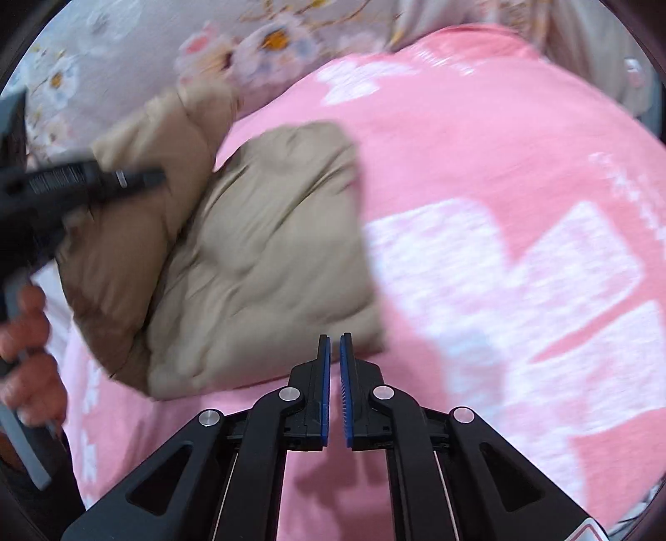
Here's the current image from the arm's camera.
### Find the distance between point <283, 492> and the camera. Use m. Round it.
0.12 meters

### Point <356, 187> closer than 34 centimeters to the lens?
yes

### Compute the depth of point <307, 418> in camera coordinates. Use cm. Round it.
7 centimeters

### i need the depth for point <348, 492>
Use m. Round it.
0.11 meters

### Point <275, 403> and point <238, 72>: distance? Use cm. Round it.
71 centimeters

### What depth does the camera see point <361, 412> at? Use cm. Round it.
7 centimeters

